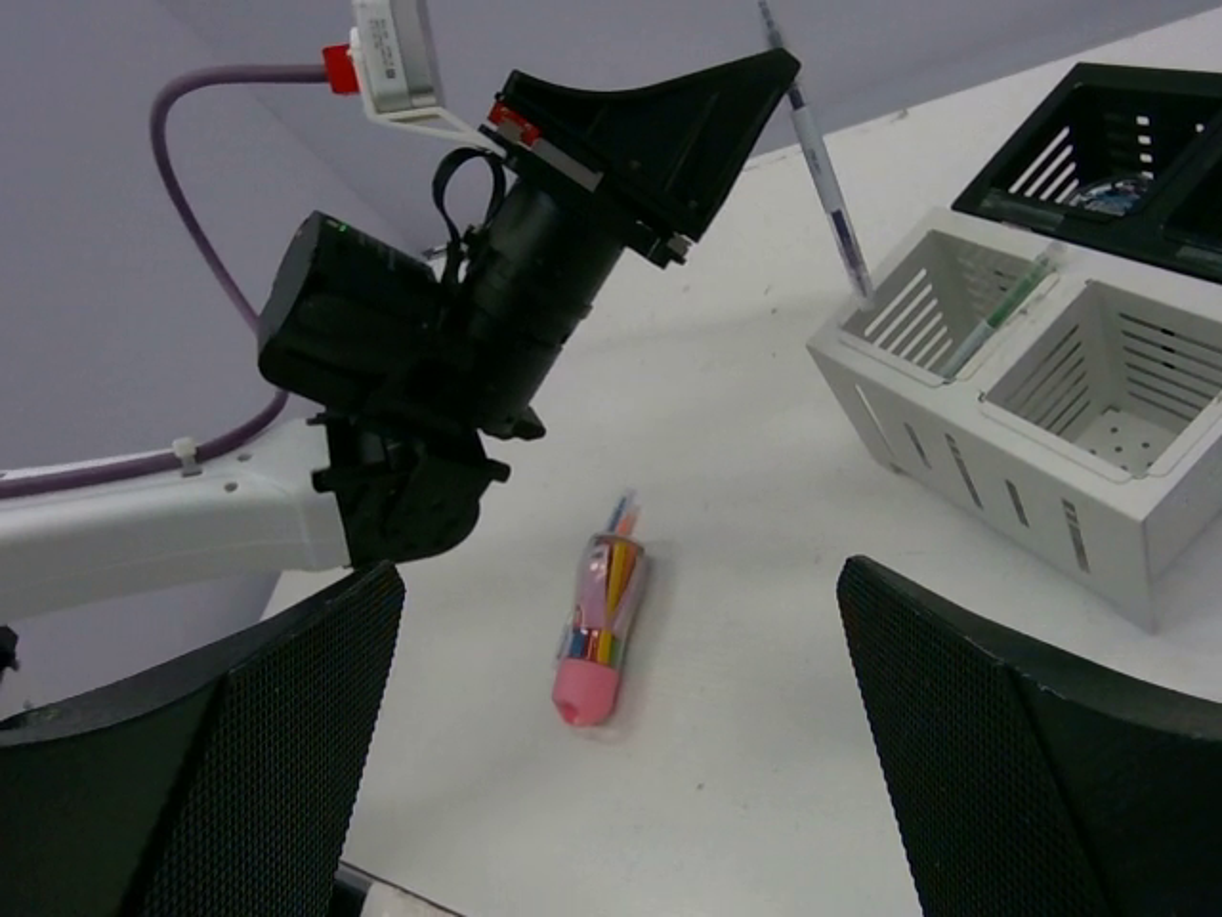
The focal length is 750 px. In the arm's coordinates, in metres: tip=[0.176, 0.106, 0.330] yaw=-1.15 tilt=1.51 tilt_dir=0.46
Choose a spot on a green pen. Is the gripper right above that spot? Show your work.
Green pen: at (1009, 308)
Spot straight below the gripper: (986, 822)
Error right in the picture ~ 0.092 m
Error up in the picture ~ 0.208 m
Picture right, in the arm's axes = (cos(yaw), sin(yaw)) = (cos(-1.15), sin(-1.15)) = (0.408, -0.913)
Picture up, in the arm's axes = (-sin(yaw), cos(yaw)) = (0.913, 0.408)
Move = error right * picture right + error up * picture up = 0.092 * (0.408, -0.913) + 0.208 * (0.913, 0.408) = (0.227, 0.001) m
Target = tip + move = (0.176, 0.106) + (0.227, 0.001) = (0.403, 0.107) m
Length of the move = sqrt(0.227**2 + 0.001**2) = 0.227 m
Lined up (within 0.02 m)? 0.227 >= 0.02, so no
